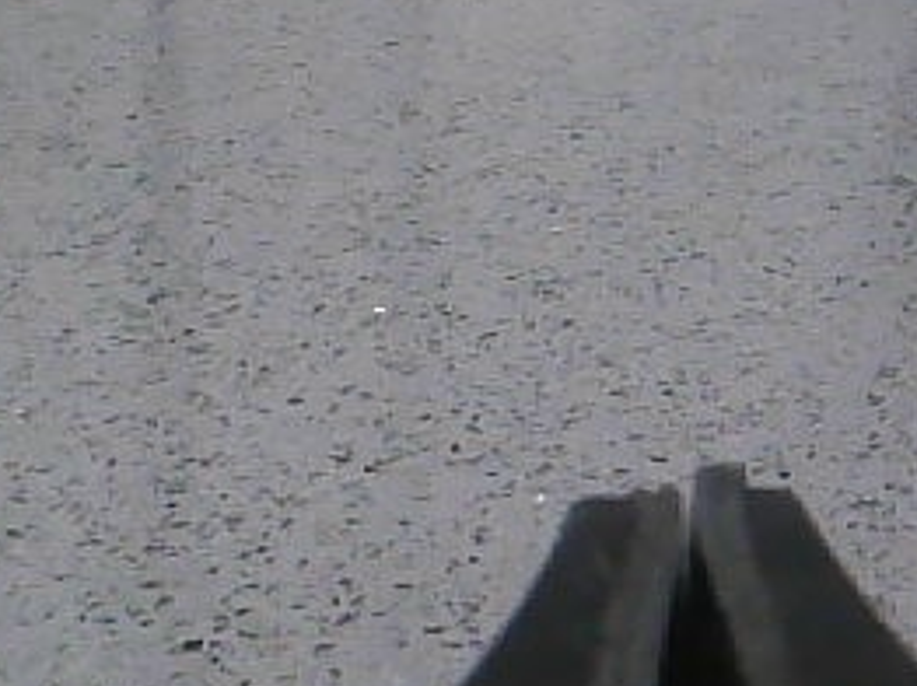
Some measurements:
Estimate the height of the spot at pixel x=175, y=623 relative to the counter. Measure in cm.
0.0
